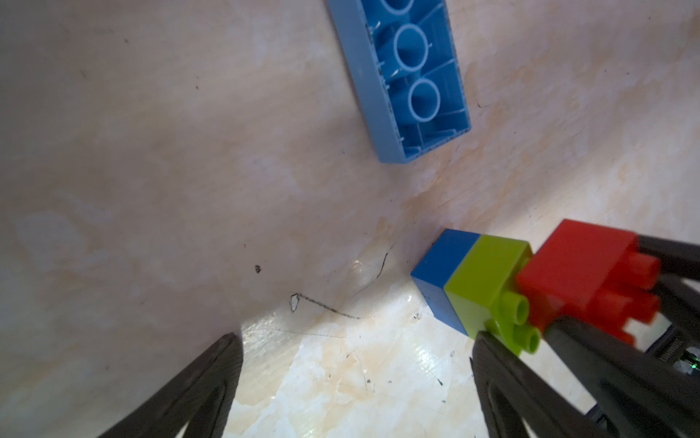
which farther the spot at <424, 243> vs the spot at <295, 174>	The spot at <424, 243>
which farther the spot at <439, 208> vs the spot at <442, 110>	The spot at <439, 208>
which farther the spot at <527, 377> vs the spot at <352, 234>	The spot at <352, 234>
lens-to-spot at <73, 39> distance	6.8 centimetres
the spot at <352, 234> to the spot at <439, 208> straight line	4.7 centimetres
